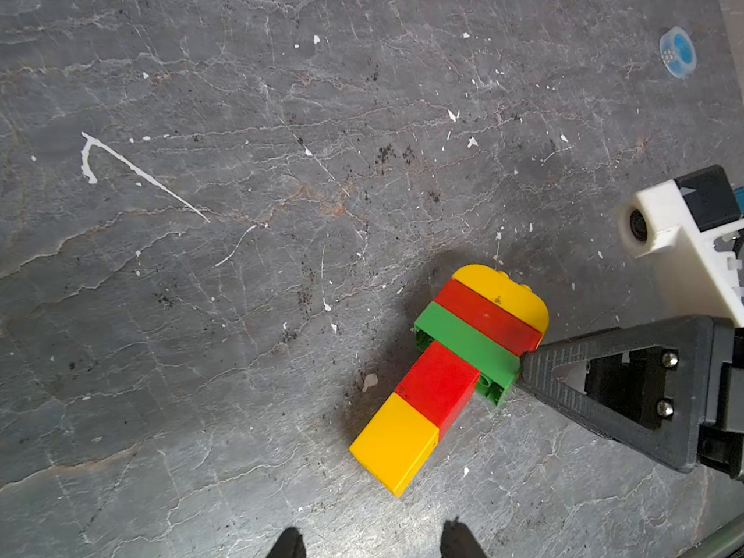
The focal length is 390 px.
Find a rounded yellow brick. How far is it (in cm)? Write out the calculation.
Position in the image: (490, 282)
Edge pixels: (464, 266), (548, 318)
Size in pixels = √((548 - 464)² + (318 - 266)²) = 99 px
True size ≈ 5.6 cm
Distance = focal length · true size / size in pixels = 390 · 5.6 / 99 = 22.1 cm
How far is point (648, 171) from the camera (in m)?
0.411
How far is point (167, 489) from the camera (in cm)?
19.1
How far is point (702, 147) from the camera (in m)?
0.468
